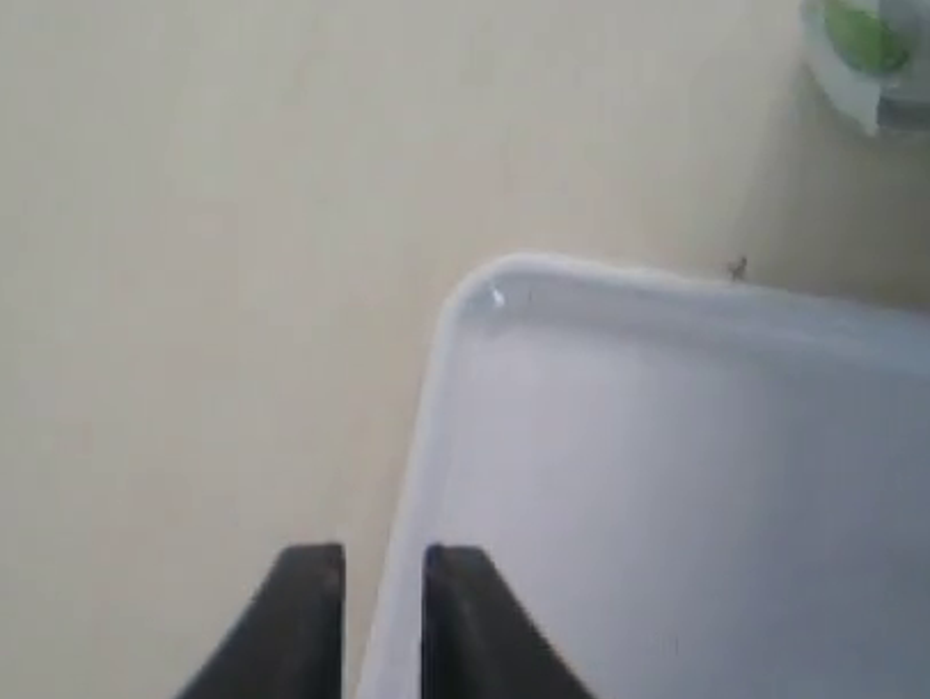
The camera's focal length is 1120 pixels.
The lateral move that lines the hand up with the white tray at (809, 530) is five inches to the right.
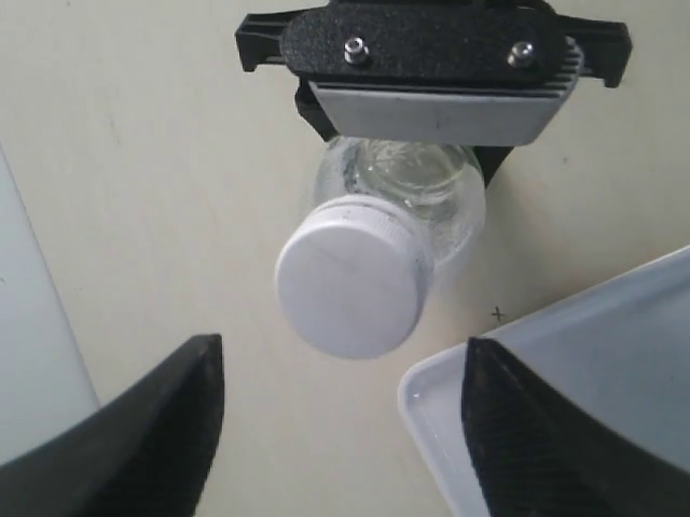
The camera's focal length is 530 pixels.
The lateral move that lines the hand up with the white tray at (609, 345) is six inches to the right.
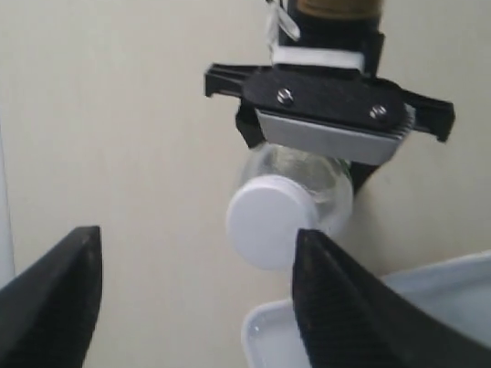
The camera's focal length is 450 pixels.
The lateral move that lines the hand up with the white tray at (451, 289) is eight inches to the right.
